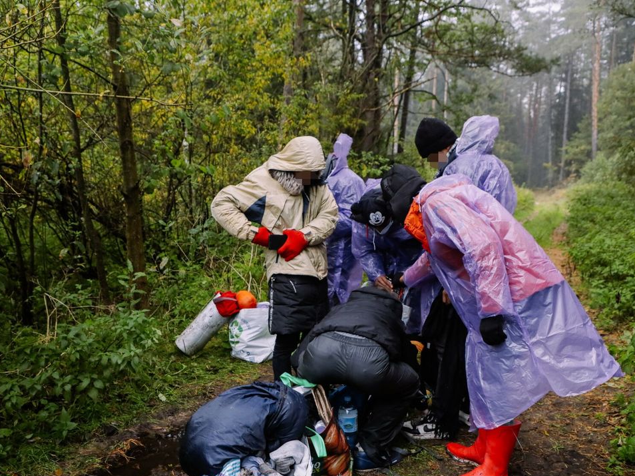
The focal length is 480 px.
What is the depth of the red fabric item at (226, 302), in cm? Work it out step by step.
Edges: (213, 303), (238, 303)
Actual size ≈ 24.3 cm
Size in the image = 238 - 213 = 25 px
Depth = focal length × actual size / size in the image = 480 × 24.3 / 25 = 466.6 cm
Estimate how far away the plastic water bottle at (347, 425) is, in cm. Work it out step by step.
Edges: (350, 397), (350, 446)
Actual size ≈ 31.0 cm
Size in the image = 446 - 397 = 49 px
Depth = focal length × actual size / size in the image = 480 × 31.0 / 49 = 303.7 cm
